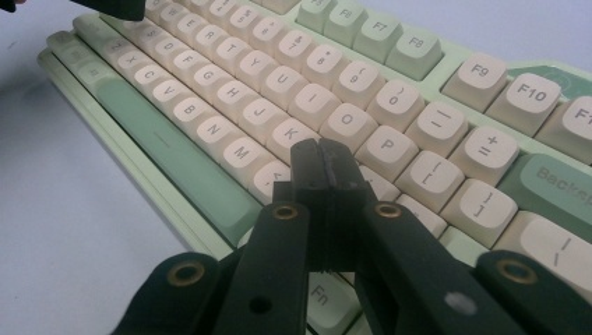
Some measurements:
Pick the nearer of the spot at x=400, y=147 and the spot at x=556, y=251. The spot at x=556, y=251
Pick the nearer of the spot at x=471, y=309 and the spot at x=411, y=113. The spot at x=471, y=309
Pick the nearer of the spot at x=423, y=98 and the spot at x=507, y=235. The spot at x=507, y=235
